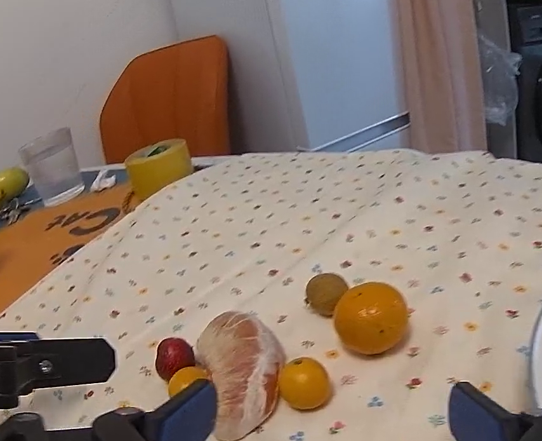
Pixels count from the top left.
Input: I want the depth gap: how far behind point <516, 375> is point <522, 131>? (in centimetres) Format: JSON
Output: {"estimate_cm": 126.8}
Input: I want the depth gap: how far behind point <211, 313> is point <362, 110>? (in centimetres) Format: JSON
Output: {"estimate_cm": 80.0}
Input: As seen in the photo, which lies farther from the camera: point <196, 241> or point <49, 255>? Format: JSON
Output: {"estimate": "point <49, 255>"}
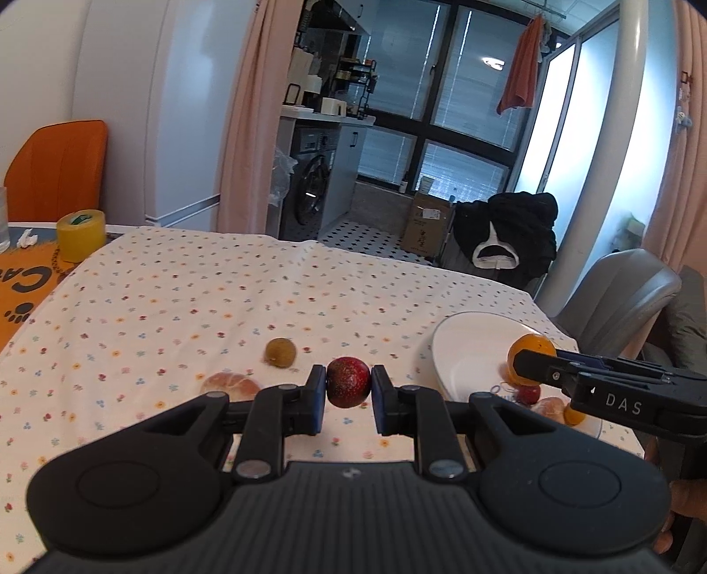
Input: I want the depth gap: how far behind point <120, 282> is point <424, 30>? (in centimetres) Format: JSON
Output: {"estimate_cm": 174.7}
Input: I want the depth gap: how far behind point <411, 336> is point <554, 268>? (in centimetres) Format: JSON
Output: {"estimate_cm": 81.3}
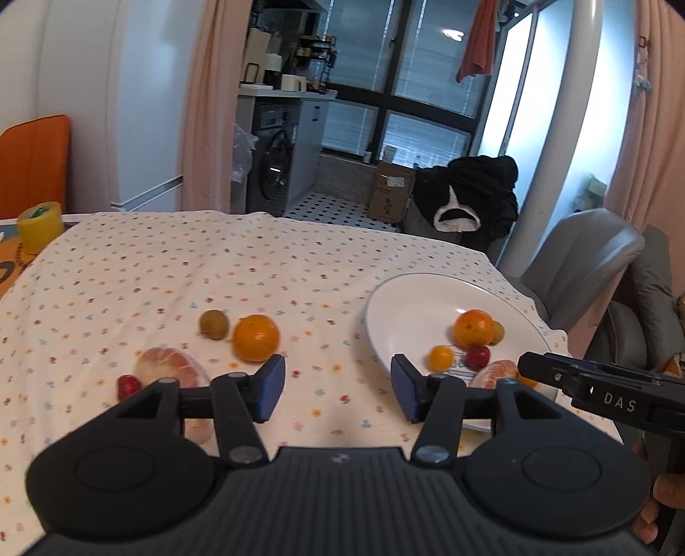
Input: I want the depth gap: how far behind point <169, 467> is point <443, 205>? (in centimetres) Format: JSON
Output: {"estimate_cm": 108.9}
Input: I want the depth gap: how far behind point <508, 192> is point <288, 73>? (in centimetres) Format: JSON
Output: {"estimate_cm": 117.0}
